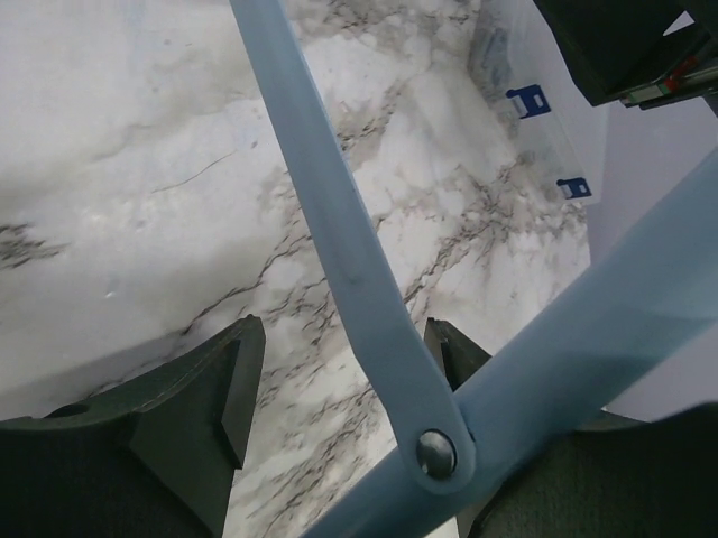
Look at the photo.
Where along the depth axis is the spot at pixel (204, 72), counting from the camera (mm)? Around 160 mm.
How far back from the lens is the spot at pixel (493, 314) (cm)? Around 33.7 cm.
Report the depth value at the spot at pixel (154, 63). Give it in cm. Around 14.6 cm.
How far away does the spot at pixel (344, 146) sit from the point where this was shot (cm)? Around 21.6 cm.
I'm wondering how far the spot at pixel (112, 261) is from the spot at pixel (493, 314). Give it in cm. Around 27.1 cm.
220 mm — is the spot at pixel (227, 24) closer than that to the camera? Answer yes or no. Yes.
